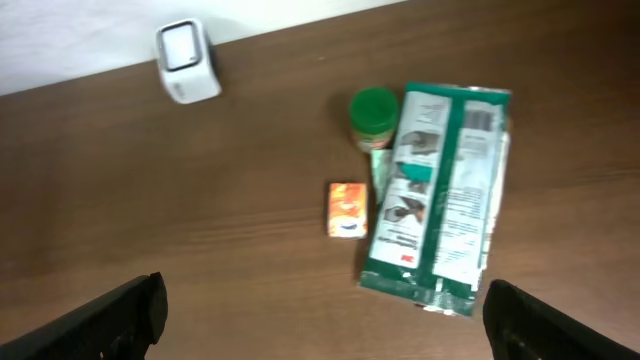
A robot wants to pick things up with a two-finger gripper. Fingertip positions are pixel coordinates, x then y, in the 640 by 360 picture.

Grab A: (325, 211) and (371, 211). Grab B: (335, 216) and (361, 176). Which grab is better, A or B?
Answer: A

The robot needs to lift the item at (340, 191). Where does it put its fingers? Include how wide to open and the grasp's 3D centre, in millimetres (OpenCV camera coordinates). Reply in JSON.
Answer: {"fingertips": [[326, 213], [370, 213]], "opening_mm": 65, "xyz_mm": [45, 50, 471]}

